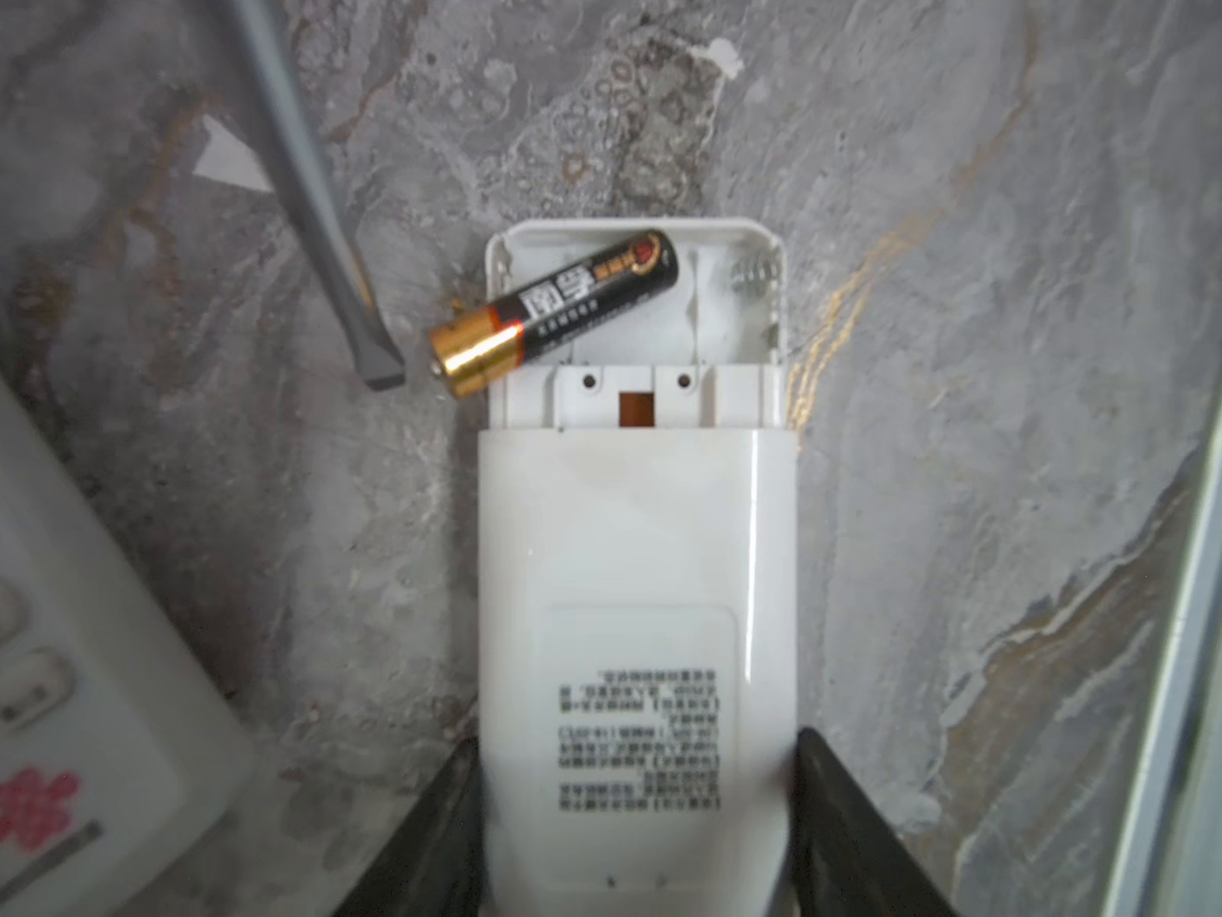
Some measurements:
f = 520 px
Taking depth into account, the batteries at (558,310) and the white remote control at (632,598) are 44 millimeters apart.
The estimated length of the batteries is 44 millimeters.
